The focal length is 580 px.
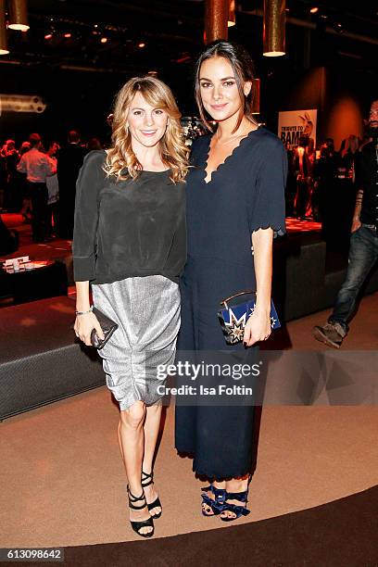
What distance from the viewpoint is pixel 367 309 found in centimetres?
543

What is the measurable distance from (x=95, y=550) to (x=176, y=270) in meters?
1.08

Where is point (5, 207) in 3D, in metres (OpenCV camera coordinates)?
(-4.35, -1.79, 13.68)

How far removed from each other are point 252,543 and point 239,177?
1.36 metres

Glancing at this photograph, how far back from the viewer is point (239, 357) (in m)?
2.14

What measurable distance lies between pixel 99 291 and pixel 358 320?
3.55 m

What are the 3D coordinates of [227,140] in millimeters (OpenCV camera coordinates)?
(136, -506, 2045)

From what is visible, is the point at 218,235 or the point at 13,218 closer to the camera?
the point at 218,235

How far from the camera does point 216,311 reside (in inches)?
82.1

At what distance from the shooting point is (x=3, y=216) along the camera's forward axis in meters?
13.2

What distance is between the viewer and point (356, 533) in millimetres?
2236

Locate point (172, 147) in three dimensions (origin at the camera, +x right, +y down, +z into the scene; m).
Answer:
(-0.06, -0.49, 2.07)

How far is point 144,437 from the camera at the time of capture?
229cm

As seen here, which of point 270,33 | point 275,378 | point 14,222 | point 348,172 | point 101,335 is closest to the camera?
point 101,335

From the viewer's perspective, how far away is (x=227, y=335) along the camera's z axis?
78.5 inches

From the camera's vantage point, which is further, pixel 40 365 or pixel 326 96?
pixel 326 96

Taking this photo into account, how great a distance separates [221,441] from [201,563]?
43 cm

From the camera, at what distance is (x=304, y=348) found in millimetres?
4379

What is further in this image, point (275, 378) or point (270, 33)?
point (270, 33)

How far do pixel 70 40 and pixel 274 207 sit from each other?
12878mm

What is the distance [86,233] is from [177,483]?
1.30 meters

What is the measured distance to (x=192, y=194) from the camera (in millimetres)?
2043

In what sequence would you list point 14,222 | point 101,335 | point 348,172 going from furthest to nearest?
point 14,222, point 348,172, point 101,335
